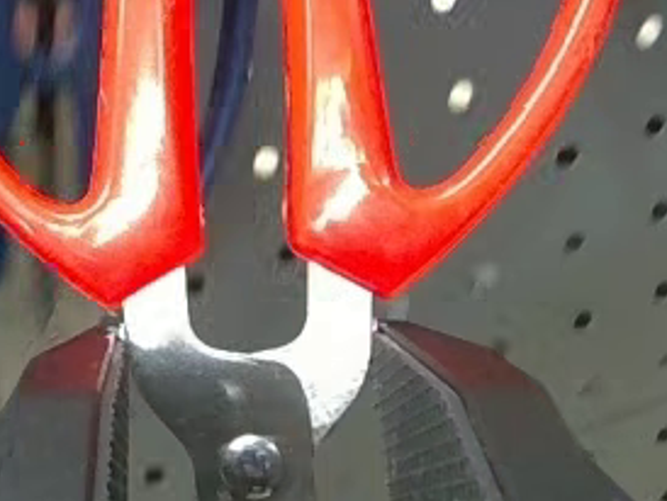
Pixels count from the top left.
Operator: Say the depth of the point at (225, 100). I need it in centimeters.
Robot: 18.3cm
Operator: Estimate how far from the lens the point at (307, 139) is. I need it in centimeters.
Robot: 9.7cm
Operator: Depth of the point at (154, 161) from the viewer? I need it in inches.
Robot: 3.7in
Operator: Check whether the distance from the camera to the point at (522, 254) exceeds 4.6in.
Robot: yes
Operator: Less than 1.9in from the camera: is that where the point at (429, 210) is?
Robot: no
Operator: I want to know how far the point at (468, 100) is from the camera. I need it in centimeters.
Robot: 21.7cm
